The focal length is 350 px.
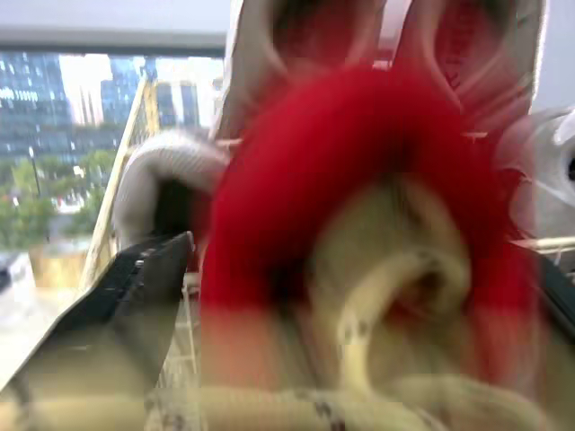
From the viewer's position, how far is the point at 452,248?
0.224 feet

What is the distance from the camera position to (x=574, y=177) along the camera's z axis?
15.0 centimetres

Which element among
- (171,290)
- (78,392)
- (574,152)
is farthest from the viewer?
(574,152)

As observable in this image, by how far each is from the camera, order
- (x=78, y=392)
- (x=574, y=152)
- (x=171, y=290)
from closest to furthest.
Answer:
(x=78, y=392) < (x=171, y=290) < (x=574, y=152)

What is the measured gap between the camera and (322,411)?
0.229 feet

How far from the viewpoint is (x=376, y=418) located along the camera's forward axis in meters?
0.066

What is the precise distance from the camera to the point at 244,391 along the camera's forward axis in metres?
0.076

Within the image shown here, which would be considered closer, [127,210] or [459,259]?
[459,259]

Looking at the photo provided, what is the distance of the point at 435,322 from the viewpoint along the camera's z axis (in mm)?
71

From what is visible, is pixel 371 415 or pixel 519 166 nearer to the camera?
pixel 371 415

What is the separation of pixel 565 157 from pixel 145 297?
17.3cm

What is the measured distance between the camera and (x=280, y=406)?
0.072 meters

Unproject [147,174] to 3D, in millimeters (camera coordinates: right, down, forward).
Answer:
(-41, -12, 100)

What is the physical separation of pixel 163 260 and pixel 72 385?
0.028m

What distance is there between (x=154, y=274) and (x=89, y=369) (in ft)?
0.070

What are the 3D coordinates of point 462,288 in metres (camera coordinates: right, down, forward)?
(0.034, 0.014, 0.069)

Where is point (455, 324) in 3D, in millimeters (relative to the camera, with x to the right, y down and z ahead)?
(33, 22, 70)

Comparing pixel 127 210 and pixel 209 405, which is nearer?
pixel 209 405

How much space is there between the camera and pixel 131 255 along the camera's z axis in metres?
0.074

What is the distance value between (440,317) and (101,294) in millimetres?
67

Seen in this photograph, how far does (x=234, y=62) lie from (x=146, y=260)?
12.2 cm

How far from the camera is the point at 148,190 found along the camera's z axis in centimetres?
10.2
